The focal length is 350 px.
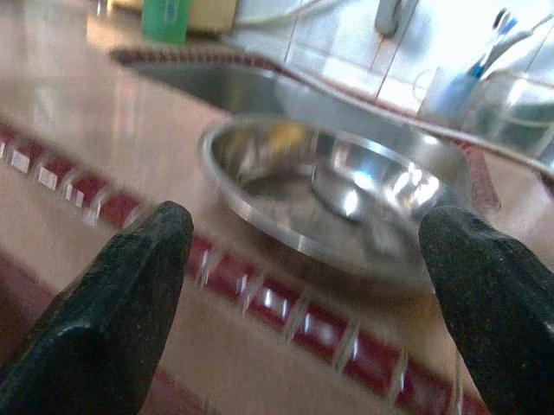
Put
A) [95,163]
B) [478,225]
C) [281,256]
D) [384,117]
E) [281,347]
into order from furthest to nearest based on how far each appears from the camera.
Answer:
[384,117] → [95,163] → [281,256] → [281,347] → [478,225]

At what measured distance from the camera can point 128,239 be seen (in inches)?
2.90

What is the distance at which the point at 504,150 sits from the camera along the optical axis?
475 millimetres

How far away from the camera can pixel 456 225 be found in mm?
85

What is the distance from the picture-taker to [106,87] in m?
0.273

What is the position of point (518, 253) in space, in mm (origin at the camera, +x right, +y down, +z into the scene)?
(49, 10, 69)

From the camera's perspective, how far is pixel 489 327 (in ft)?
0.226

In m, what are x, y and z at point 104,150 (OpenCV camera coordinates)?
(-0.094, -0.028, 0.188)

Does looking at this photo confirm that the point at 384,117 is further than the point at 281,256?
Yes

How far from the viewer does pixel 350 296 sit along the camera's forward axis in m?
0.138

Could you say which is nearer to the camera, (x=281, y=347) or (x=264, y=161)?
(x=281, y=347)

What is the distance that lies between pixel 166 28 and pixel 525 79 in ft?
1.579

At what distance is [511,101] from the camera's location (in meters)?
0.455

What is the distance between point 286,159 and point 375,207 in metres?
0.061

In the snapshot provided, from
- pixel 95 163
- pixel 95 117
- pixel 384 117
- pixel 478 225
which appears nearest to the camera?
pixel 478 225

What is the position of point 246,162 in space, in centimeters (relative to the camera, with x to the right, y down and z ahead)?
(-1.6, -2.2, 18.9)

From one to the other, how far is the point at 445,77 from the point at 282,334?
1.724 feet

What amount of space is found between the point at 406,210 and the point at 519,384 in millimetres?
150

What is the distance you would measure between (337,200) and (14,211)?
0.170 meters

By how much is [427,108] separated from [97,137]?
502mm

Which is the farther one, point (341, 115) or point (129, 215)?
point (341, 115)

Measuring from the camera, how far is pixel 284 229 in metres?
0.122

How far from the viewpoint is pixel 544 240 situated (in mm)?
256
